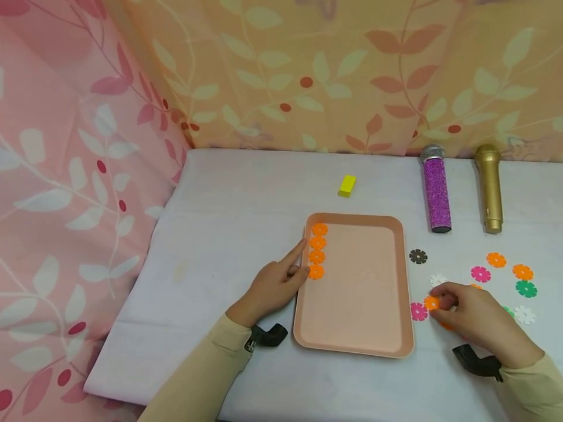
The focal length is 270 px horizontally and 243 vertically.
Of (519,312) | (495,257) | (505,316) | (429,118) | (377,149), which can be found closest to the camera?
(505,316)

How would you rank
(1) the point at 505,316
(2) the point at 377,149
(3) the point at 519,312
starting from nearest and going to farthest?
(1) the point at 505,316 < (3) the point at 519,312 < (2) the point at 377,149

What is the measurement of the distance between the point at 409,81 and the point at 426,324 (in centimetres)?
46.9

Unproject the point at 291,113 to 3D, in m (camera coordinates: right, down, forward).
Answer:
(0.023, -0.235, 0.598)

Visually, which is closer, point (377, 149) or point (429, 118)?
point (429, 118)

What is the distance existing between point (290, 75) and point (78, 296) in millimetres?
546

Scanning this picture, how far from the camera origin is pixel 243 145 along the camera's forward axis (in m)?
0.72

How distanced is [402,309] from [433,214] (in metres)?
0.21

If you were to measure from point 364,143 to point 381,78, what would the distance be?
181 millimetres

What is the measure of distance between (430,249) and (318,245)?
22.0 cm

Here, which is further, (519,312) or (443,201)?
(443,201)

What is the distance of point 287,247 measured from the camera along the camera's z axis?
575mm

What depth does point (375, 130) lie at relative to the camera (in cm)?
59.7

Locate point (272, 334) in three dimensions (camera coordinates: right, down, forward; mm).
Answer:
(-14, 224, 447)

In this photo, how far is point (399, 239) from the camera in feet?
1.67

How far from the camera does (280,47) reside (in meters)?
0.47

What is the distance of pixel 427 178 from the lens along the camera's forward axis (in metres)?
0.57

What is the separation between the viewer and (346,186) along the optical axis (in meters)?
0.60

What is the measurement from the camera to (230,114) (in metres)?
0.62

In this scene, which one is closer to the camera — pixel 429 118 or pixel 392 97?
pixel 392 97

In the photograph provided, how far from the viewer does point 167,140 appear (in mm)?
614

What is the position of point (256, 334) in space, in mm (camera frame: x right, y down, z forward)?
(-40, 220, 440)

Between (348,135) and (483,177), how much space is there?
308 millimetres
